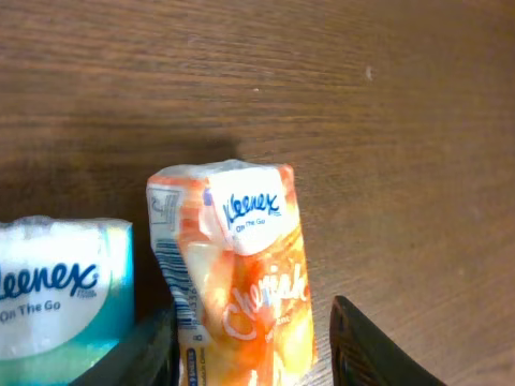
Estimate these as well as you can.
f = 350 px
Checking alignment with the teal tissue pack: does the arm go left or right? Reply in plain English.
Left.

